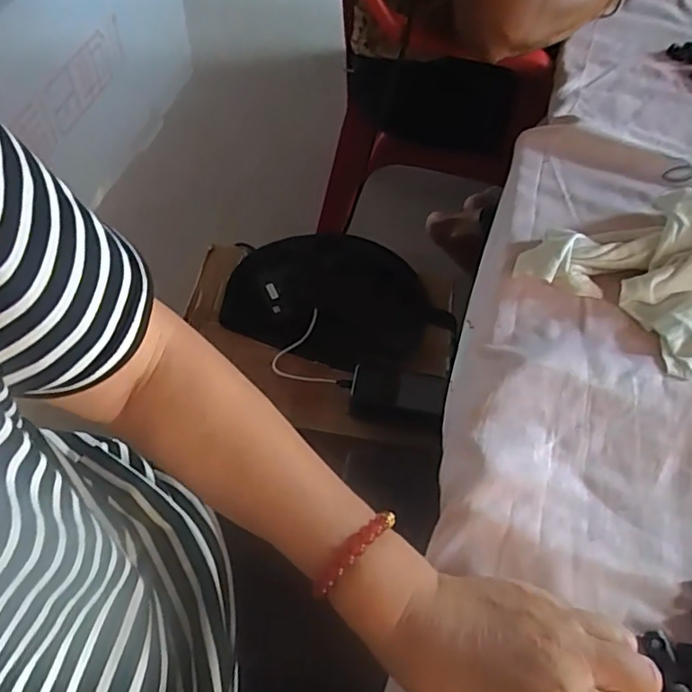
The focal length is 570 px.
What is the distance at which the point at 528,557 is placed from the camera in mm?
362

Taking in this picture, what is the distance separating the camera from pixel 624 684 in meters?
0.28

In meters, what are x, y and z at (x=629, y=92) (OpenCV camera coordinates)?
(0.292, -0.264, 0.620)

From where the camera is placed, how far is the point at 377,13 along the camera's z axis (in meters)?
0.69

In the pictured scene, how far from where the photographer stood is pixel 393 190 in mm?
1138

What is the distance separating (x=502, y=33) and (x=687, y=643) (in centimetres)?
54.7

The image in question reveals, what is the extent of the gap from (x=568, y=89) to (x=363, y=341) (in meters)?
0.38

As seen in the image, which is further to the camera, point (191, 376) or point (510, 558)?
point (510, 558)

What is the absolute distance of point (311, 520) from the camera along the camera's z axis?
30.5 centimetres

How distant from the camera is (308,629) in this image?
0.67 metres

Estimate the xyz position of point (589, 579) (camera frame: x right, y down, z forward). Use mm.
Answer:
(146, 141, 359)

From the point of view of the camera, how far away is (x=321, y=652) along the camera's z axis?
656 millimetres

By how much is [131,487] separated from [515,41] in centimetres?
55.4

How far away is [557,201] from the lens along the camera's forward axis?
54.2 centimetres

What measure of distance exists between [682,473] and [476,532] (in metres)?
0.15

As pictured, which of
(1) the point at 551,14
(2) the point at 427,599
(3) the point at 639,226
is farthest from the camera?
(1) the point at 551,14

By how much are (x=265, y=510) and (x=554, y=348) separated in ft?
0.85

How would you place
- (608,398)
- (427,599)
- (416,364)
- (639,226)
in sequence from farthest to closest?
1. (416,364)
2. (639,226)
3. (608,398)
4. (427,599)

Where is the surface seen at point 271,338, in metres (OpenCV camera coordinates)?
(-0.101, -0.010, 0.762)

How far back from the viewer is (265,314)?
30.63 inches

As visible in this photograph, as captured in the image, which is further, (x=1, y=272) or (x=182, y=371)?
(x=182, y=371)

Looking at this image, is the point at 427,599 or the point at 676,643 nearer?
the point at 427,599

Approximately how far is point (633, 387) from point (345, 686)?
1.474 feet
